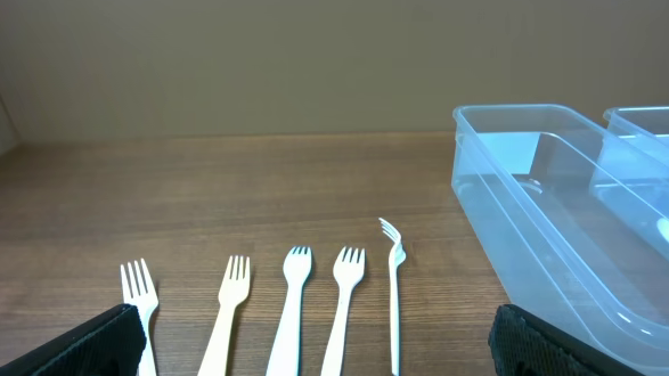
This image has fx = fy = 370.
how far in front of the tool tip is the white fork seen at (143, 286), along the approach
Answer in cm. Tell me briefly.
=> 19.5 cm ahead.
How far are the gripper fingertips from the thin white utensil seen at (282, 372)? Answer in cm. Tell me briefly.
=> 19.2 cm in a straight line.
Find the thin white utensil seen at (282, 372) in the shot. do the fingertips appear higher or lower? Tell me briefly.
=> The fingertips are higher in the shot.
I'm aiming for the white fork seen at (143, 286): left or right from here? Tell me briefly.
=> Left for the white fork seen at (143, 286).
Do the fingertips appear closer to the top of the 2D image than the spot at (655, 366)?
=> Yes.
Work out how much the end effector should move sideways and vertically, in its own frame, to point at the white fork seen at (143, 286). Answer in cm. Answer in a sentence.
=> Shift 16.2 cm left and 15.6 cm down.
